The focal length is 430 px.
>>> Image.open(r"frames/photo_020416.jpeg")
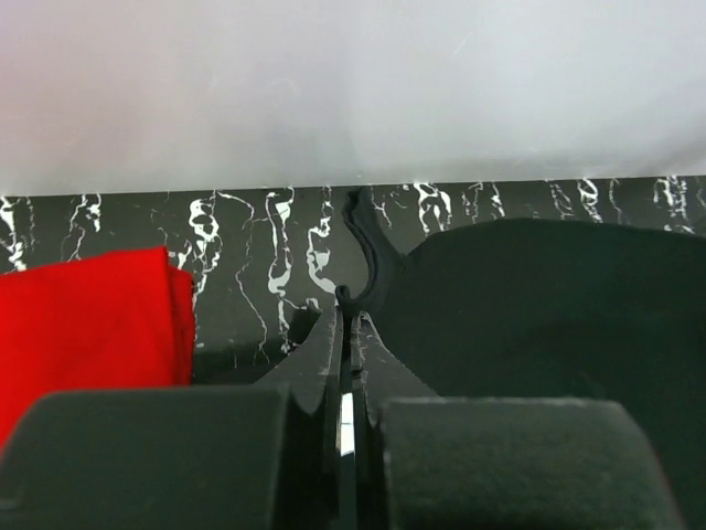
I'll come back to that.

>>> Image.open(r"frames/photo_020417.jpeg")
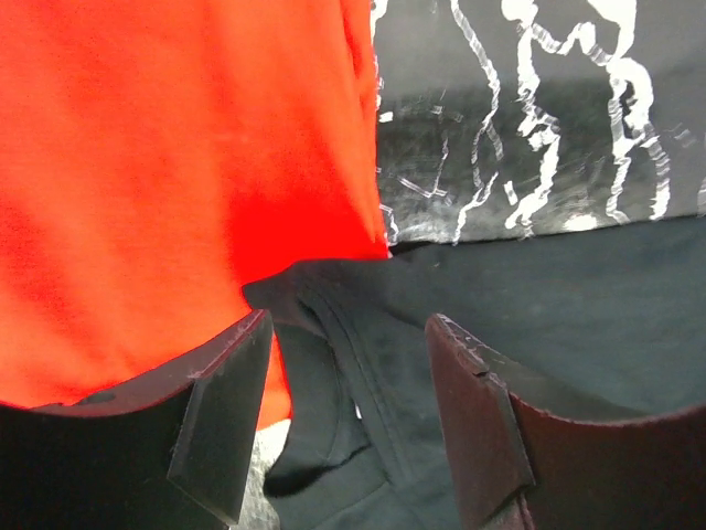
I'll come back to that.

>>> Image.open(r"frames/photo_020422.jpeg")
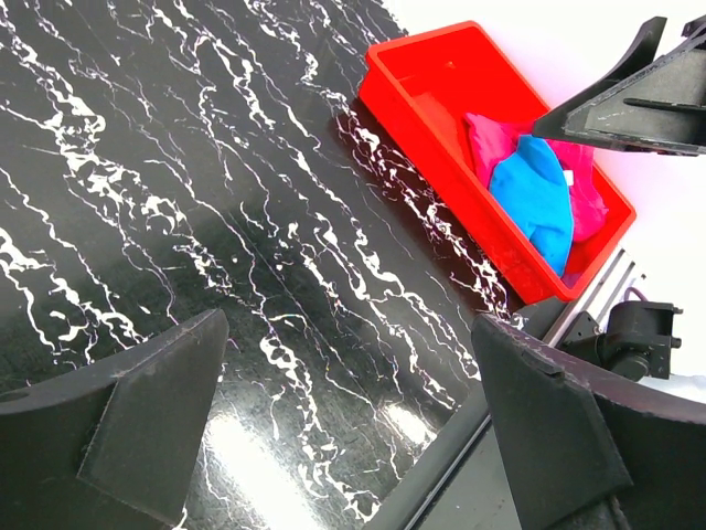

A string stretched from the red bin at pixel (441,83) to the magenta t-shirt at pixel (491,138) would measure 0.14 metres.
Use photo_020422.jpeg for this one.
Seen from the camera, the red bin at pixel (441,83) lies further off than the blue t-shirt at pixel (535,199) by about 0.14 metres.
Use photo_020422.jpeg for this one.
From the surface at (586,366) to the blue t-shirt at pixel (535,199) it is 0.58 metres.
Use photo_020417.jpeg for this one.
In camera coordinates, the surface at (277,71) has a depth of 0.17 metres.
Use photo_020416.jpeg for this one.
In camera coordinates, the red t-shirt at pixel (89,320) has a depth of 0.33 metres.
